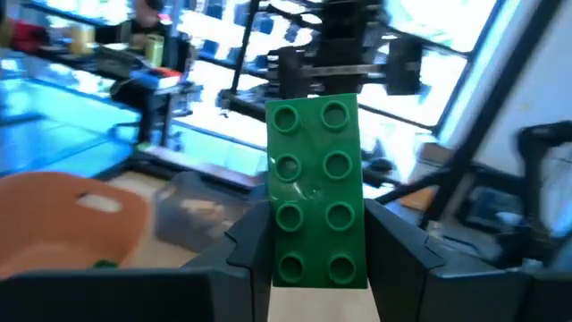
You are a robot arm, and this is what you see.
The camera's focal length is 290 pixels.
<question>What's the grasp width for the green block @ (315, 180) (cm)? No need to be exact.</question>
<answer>3 centimeters</answer>
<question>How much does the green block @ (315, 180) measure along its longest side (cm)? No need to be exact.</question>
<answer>6 centimeters</answer>
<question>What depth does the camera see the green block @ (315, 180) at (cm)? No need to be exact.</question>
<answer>10 centimeters</answer>
